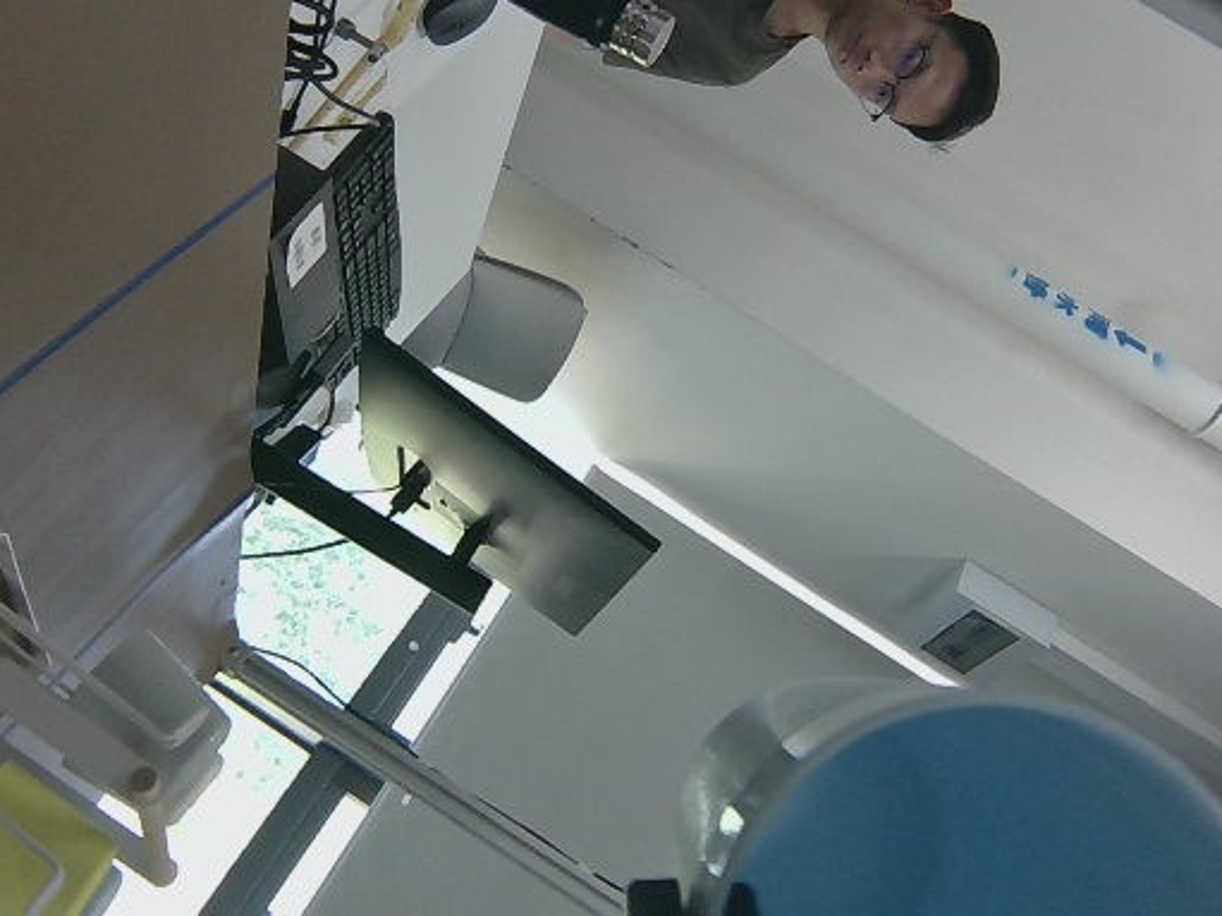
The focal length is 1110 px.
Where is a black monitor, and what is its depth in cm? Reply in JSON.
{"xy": [539, 532], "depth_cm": 106.2}
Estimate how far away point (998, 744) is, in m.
0.20
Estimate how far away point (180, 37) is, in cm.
53.6
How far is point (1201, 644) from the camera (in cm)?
236.0
